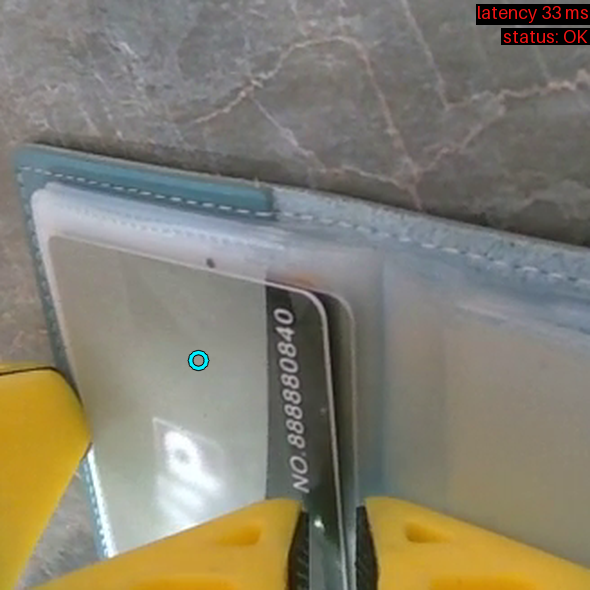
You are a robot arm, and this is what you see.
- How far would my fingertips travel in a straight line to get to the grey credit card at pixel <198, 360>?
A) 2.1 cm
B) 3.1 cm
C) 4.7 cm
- B
